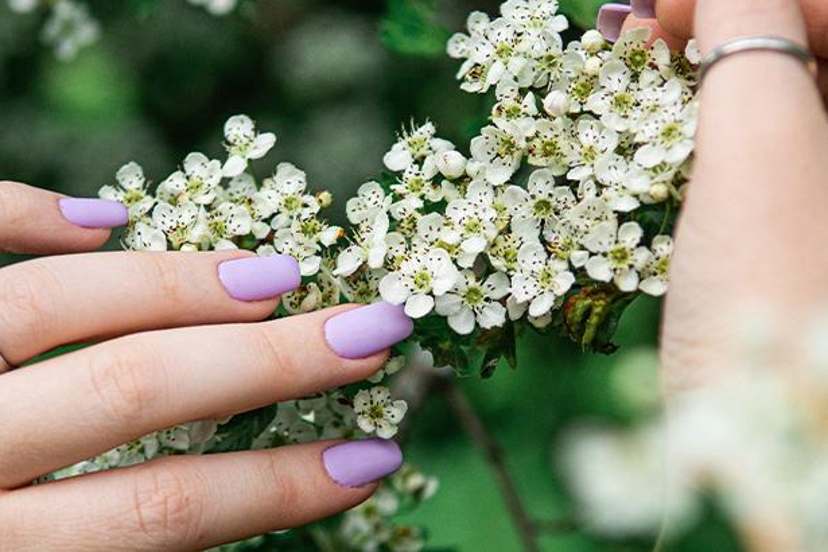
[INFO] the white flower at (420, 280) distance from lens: 22 centimetres
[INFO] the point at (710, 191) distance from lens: 19 centimetres
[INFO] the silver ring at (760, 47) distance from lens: 20 centimetres
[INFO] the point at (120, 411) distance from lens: 21 centimetres
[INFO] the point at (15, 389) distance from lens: 21 centimetres
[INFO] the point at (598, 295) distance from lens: 22 centimetres
